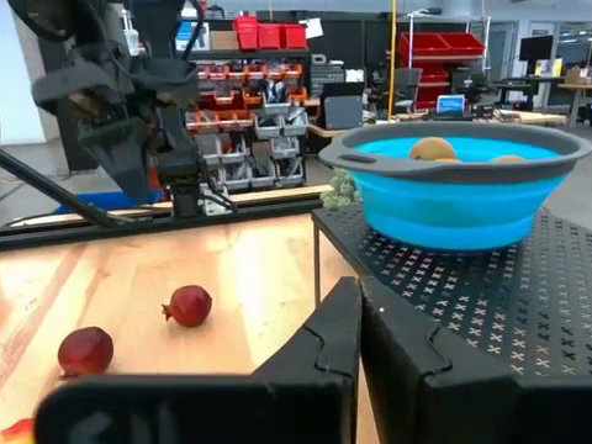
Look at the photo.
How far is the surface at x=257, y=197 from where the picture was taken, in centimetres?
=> About 88.2 cm.
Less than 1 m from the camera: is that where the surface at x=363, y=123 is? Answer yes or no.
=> No.
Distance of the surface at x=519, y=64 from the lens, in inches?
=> About 189.6 in.
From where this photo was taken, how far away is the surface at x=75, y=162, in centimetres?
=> About 382.6 cm.
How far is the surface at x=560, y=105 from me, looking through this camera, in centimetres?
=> About 530.3 cm.
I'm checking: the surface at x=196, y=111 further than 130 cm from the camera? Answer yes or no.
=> Yes.
